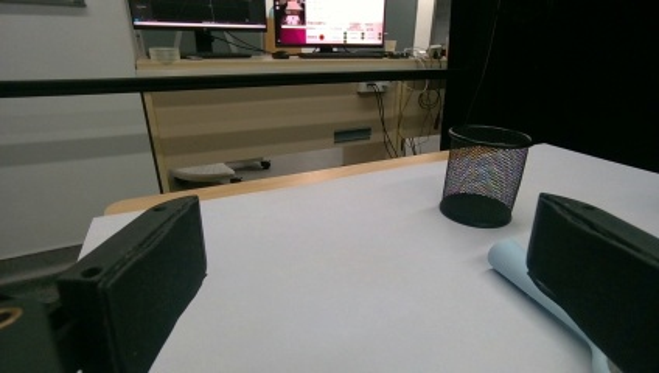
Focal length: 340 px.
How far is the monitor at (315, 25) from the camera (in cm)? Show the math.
Physical size ~ 60.2 cm
Edges: (275, 25), (384, 25)
Apparent size = 384 - 275 = 109 px
Distance from the camera = focal length * physical size / apparent size = 340 * 60.2 / 109 = 187.8 cm
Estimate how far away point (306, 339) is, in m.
0.232
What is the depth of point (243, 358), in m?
0.218
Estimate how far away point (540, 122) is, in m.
1.515
